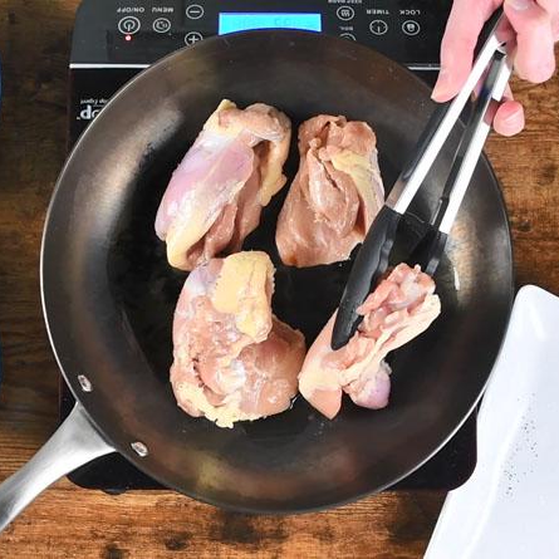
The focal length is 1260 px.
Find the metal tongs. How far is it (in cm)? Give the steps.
Location: (416, 180)
Endpoints: (333, 348), (501, 9)
Apparent span = sqrt((501 - 333)^2 + (348 - 9)^2) = 378 px
Actual span: about 22.7 cm
Distance = focal length * actual span / apparent span = 1260 * 22.7 / 378 = 75.7 cm
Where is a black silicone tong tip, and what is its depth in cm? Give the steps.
Location: (364, 274)
Endpoints: (334, 348), (391, 209)
Apparent span = sqrt((391 - 334)^2 + (348 - 209)^2) = 150 px
Actual span: about 9.1 cm
Distance = focal length * actual span / apparent span = 1260 * 9.1 / 150 = 76.4 cm
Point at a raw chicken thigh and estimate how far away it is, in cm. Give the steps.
Location: (233, 343)
Endpoints: (227, 256), (239, 420)
Apparent span = sqrt((239 - 227)^2 + (420 - 256)^2) = 164 px
Actual span: about 10.5 cm
Distance = focal length * actual span / apparent span = 1260 * 10.5 / 164 = 80.7 cm
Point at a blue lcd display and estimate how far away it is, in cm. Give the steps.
Location: (268, 21)
Endpoints: (219, 21), (322, 21)
Apparent span = 322 - 219 = 103 px
Actual span: about 7.1 cm
Distance = focal length * actual span / apparent span = 1260 * 7.1 / 103 = 86.9 cm
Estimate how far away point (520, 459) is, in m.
0.878
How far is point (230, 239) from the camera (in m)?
0.834
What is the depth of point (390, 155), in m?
0.856
